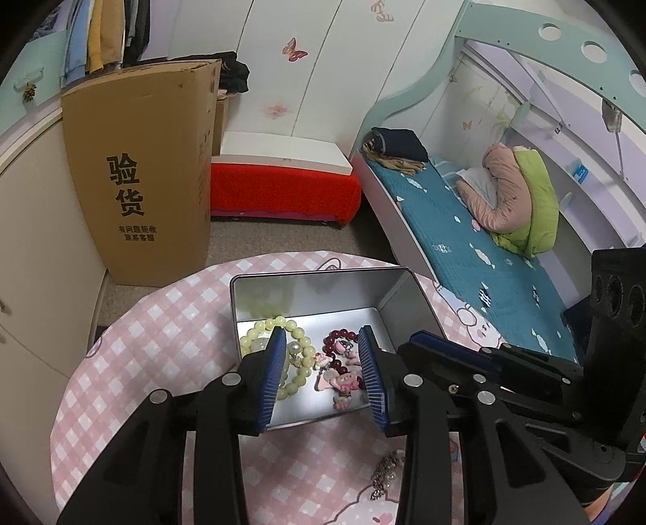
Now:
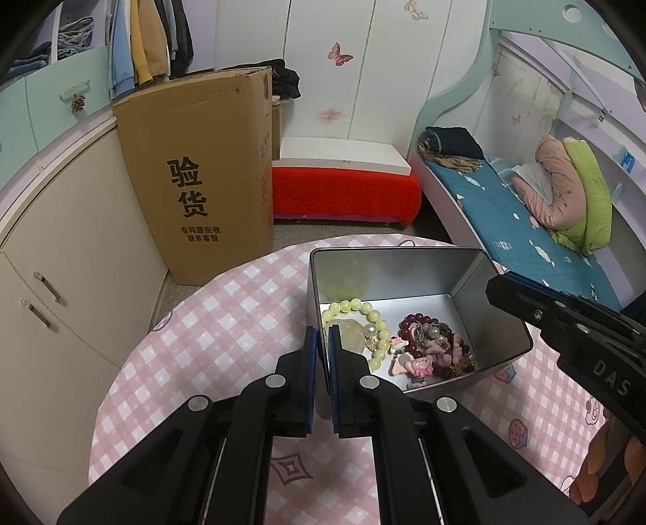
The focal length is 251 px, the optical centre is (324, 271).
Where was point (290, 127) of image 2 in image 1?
[235, 122]
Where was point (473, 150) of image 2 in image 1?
[418, 153]
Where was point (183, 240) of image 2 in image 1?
[120, 239]
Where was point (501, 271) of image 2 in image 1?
[432, 288]
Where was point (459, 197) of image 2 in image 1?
[399, 199]
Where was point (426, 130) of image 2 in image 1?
[372, 130]
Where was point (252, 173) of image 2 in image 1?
[189, 172]
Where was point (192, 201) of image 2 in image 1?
[130, 200]
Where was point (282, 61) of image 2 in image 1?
[234, 53]
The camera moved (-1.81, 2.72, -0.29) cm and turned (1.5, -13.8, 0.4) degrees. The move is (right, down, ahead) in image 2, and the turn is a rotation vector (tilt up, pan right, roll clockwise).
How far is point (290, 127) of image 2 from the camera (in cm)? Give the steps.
Same point in image 1: (235, 122)
Lens distortion: too large to triangulate
Depth: about 121.7 cm
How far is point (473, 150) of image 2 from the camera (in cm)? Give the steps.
Same point in image 1: (418, 153)
Lens distortion: too large to triangulate
Depth: about 106.5 cm
